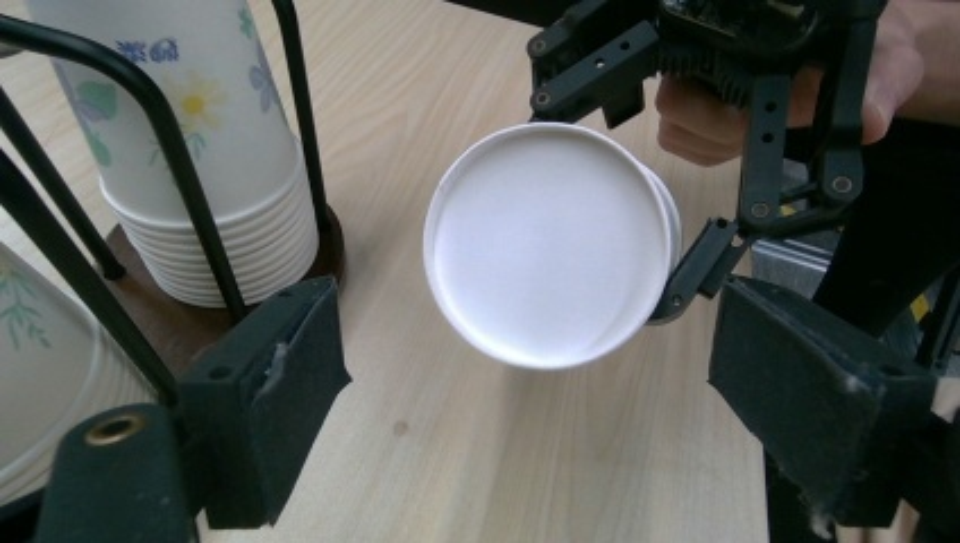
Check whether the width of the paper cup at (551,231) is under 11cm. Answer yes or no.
Yes
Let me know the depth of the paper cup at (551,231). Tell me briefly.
The estimated depth of the paper cup at (551,231) from the camera is 10.8cm.
